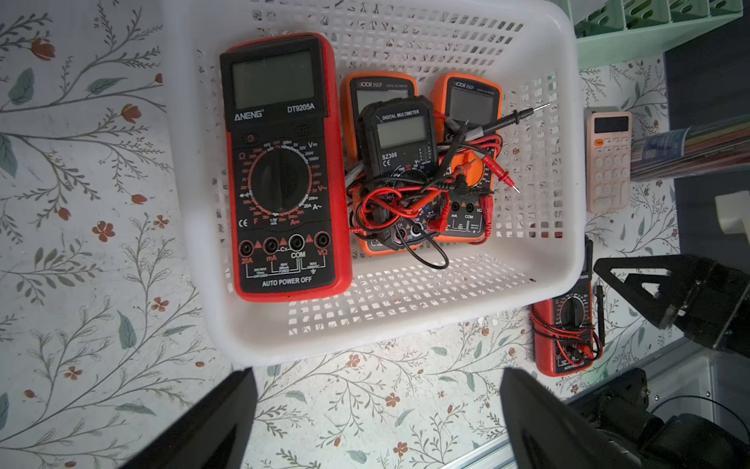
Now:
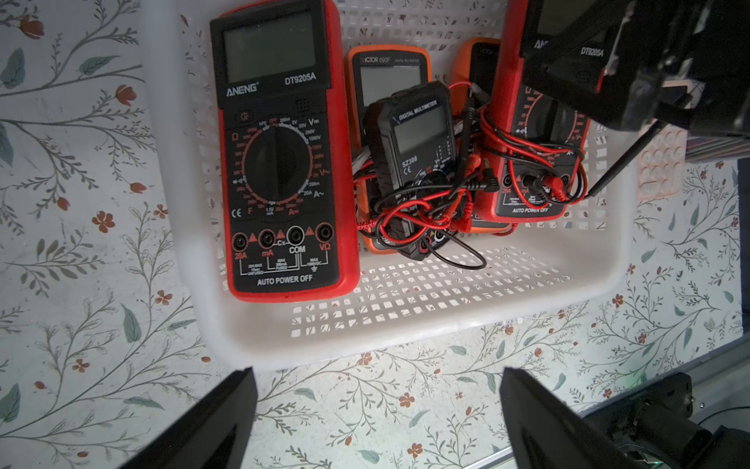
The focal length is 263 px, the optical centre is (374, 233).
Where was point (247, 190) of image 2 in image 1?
[253, 202]
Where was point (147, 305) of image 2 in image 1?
[143, 312]
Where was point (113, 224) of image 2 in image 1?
[112, 233]
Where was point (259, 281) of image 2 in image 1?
[264, 283]
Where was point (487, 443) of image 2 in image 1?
[467, 440]
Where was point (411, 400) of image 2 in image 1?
[397, 400]
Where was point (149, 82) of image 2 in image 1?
[168, 107]
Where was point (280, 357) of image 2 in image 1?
[279, 352]
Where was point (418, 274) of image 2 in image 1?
[402, 278]
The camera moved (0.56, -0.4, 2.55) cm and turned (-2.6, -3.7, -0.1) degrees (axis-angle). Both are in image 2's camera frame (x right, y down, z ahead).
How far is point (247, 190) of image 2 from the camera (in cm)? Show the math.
Same point in image 1: (253, 202)
Lens distortion: small
With the camera's turn undone = (253, 202) rotated by (2.6, 3.7, 0.1) degrees = (272, 191)
Parallax in x = 272 − 247 = 25 px
Pixels from centre = 272 − 374 = -102 px
Depth = (focal length × move right − pixels from centre × move ahead) / parallax = (263 × 0.56 − (-102) × 2.55) / 25 = (147.28 − (-260.1)) / 25 = 407.38 / 25 = 16.3 cm
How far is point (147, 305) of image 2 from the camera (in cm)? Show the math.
Same point in image 1: (143, 312)
Lens distortion: small
With the camera's turn undone = (143, 312) rotated by (2.6, 3.7, 0.1) degrees = (174, 295)
Parallax in x = 174 − 147 = 27 px
Pixels from centre = 174 − 374 = -200 px
Depth = (focal length × move right − pixels from centre × move ahead) / parallax = (263 × 0.56 − (-200) × 2.55) / 27 = (147.28 − (-510)) / 27 = 657.28 / 27 = 24.3 cm
